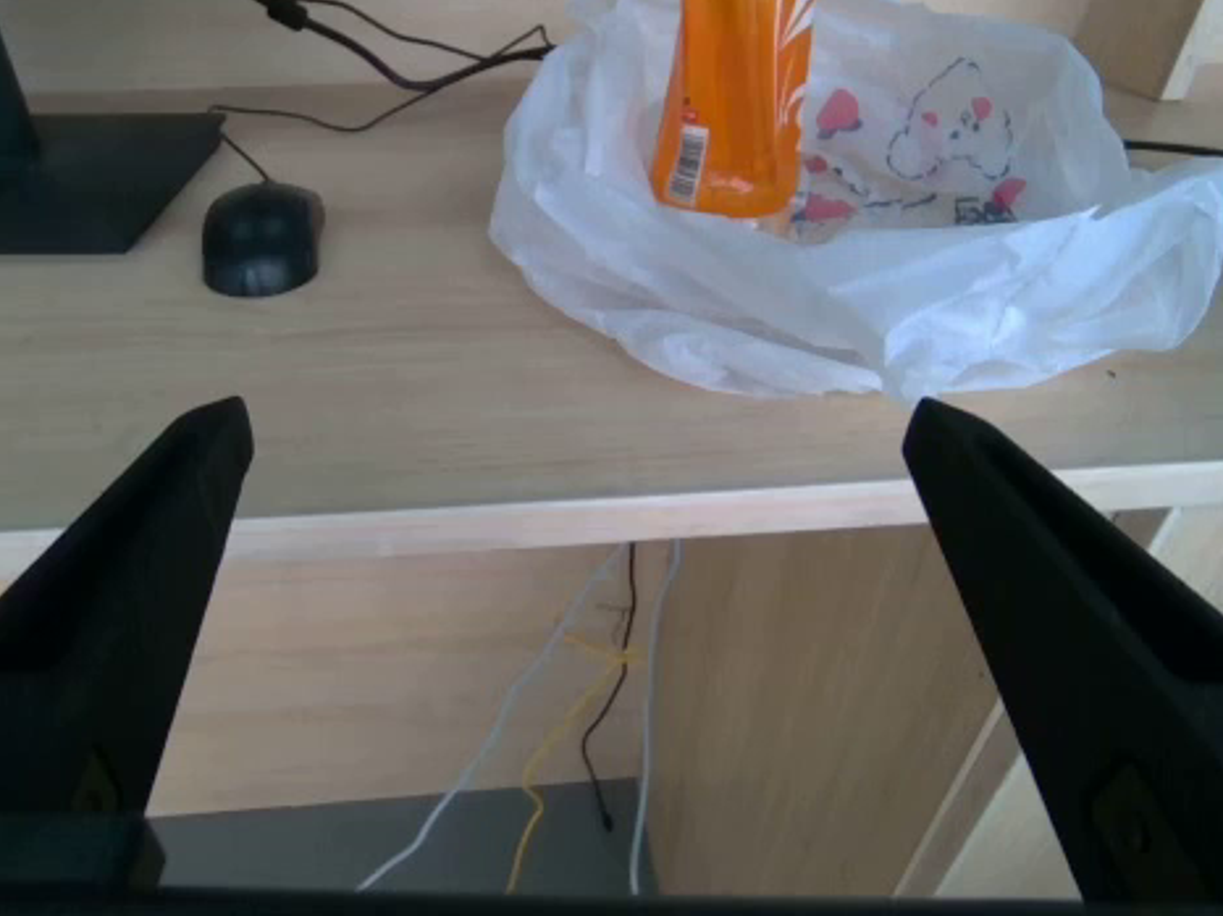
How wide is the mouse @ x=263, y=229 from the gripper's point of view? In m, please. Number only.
0.050
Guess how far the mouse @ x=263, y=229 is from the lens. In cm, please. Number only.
37.7
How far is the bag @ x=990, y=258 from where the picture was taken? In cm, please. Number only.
21.5
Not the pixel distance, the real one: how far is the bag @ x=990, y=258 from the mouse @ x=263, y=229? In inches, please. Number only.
11.3
